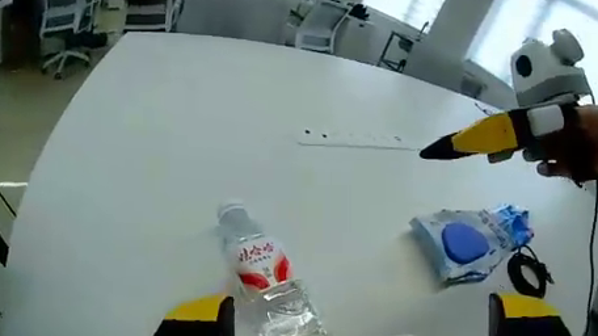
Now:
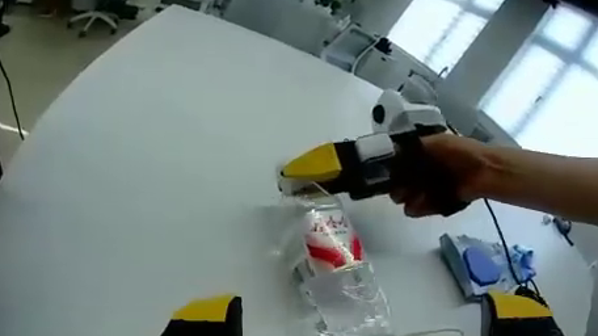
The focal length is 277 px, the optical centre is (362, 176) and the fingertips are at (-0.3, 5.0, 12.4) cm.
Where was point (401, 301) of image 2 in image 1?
[366, 298]
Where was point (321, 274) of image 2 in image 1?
[253, 297]
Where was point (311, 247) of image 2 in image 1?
[240, 274]
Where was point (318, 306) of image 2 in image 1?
[258, 325]
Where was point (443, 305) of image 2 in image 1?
[419, 292]
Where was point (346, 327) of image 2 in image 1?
out of view
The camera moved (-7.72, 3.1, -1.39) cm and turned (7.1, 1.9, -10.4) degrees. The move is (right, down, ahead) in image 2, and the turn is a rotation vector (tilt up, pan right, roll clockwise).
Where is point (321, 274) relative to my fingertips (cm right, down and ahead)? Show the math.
In image 1: (253, 297)
Lens distortion: too large to triangulate
Depth by eye ≈ 19.1 cm
Right of the camera ≈ -3.0 cm
Down from the camera ≈ 7.2 cm
Offset = (right, down, depth) − fingertips = (-3.0, 7.2, 19.1) − (-0.3, 5.0, 12.4) = (-2.7, 2.2, 6.7) cm
Would the fingertips close on that exact spot? no
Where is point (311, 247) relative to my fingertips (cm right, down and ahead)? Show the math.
In image 1: (240, 274)
Lens distortion: too large to triangulate
Depth by eye ≈ 20.1 cm
Right of the camera ≈ -3.8 cm
Down from the camera ≈ 5.3 cm
Offset = (right, down, depth) − fingertips = (-3.8, 5.3, 20.1) − (-0.3, 5.0, 12.4) = (-3.5, 0.3, 7.7) cm
Would the fingertips close on that exact spot? no
